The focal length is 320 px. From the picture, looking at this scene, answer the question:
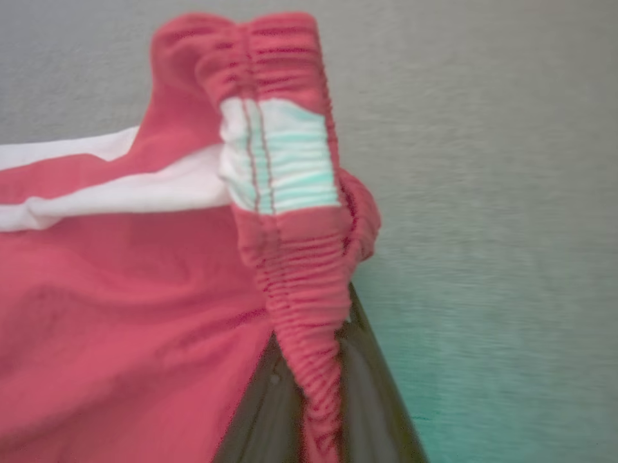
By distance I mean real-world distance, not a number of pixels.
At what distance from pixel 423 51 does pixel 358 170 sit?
8.6 centimetres

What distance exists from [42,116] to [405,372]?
23.7cm

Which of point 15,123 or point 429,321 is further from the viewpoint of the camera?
point 15,123

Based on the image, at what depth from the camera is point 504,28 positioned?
180 mm

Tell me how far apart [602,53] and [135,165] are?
242 mm

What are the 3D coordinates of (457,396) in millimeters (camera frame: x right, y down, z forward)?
(54, 60, 108)

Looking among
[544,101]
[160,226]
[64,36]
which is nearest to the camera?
[160,226]

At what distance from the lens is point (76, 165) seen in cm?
14.6

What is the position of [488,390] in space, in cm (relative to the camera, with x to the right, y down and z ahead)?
(6.5, 5.8, 10.8)

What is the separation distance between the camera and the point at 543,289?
119 millimetres

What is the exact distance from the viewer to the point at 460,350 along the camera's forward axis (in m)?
0.114

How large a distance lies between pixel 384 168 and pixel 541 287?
8.0 cm

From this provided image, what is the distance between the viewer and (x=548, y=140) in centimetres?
14.5

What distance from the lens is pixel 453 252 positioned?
0.128 metres

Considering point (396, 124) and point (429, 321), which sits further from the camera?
point (396, 124)

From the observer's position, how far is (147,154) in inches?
5.10

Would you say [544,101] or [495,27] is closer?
[544,101]

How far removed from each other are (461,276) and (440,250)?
13 millimetres

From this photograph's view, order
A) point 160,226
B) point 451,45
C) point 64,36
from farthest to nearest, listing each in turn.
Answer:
1. point 64,36
2. point 451,45
3. point 160,226

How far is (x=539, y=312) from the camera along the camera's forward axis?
115 mm

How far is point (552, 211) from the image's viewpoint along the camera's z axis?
0.428ft

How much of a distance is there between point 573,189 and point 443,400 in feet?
0.350

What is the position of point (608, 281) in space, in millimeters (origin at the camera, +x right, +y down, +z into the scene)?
(118, 19, 117)
